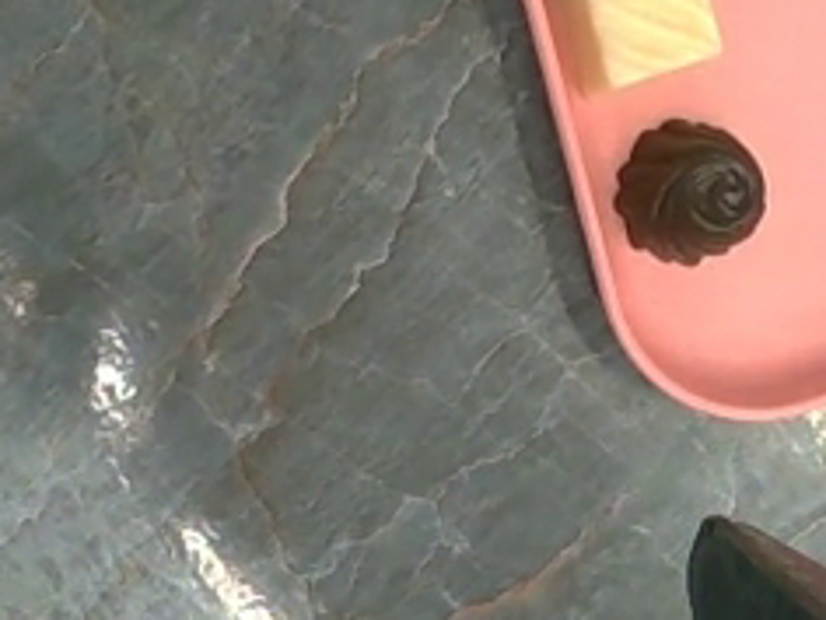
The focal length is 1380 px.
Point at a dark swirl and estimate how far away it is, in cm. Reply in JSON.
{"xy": [687, 187], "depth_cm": 26.7}
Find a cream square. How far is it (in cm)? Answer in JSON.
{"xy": [635, 8], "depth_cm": 26.1}
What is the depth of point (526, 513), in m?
0.30
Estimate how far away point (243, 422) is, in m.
0.29
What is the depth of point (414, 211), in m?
0.28
